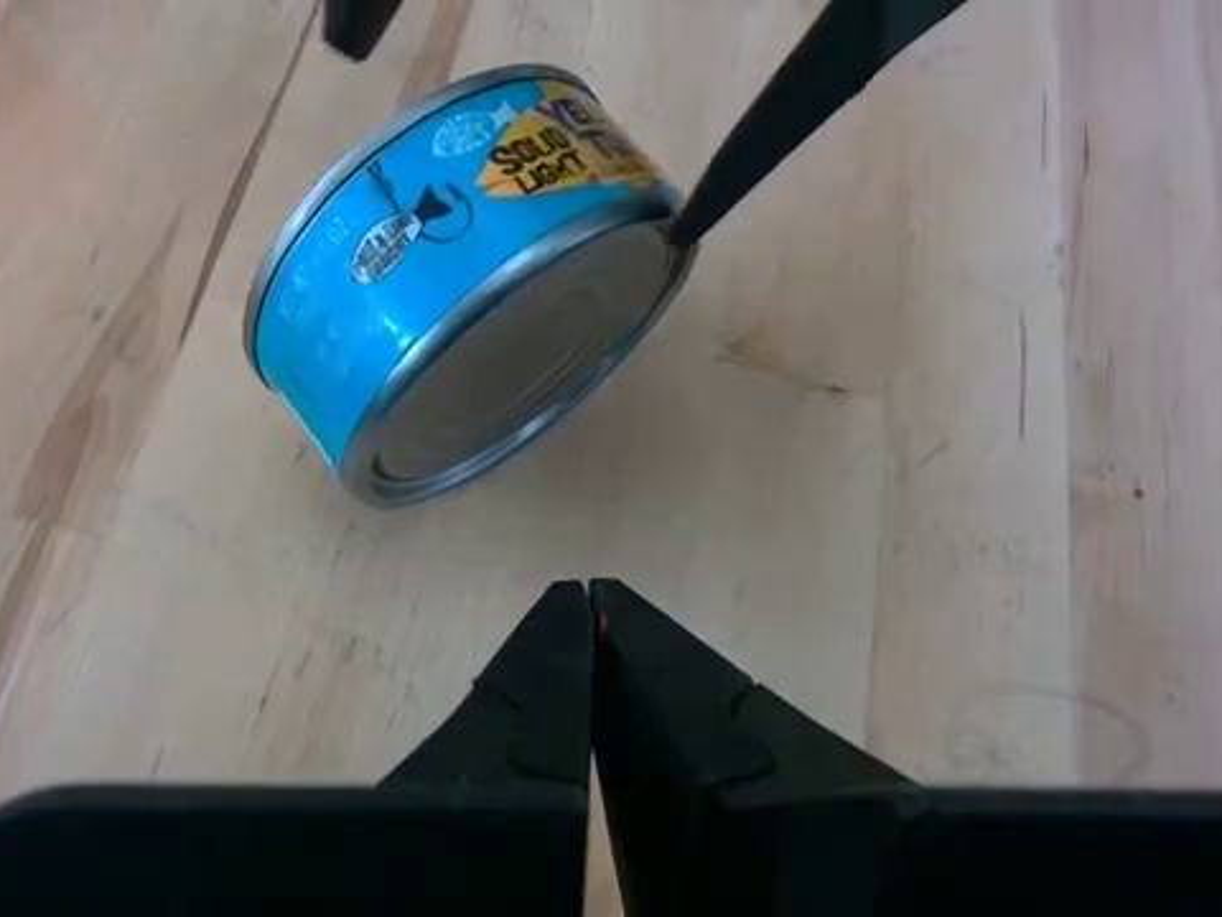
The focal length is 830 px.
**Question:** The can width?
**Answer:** Approximately 7.0 cm

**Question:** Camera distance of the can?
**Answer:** Approximately 12.0 cm

